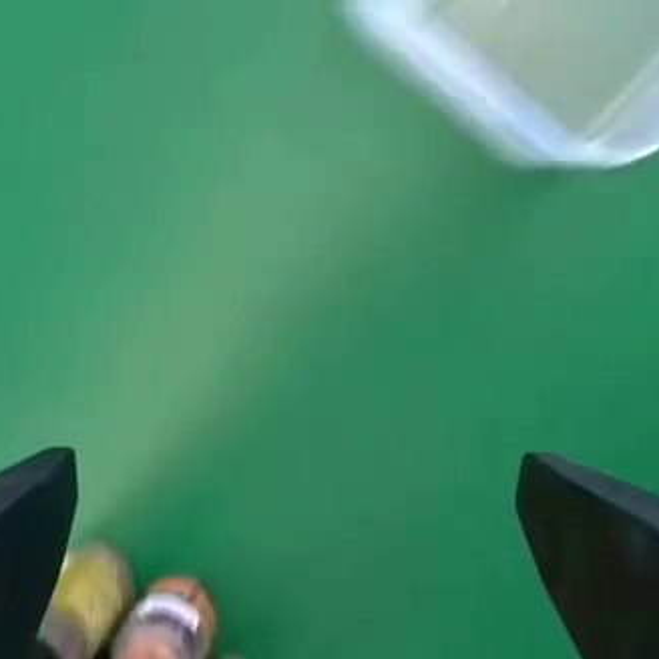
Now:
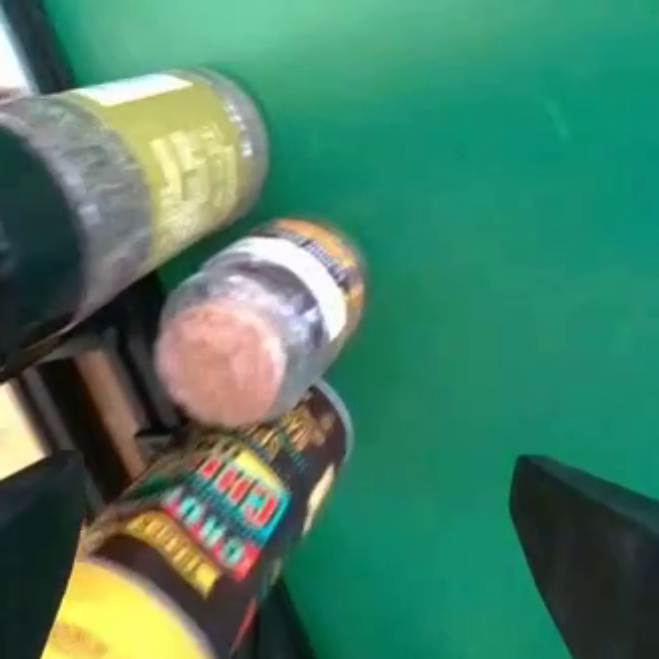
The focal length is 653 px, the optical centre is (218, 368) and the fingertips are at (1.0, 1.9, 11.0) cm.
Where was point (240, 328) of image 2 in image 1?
[154, 654]
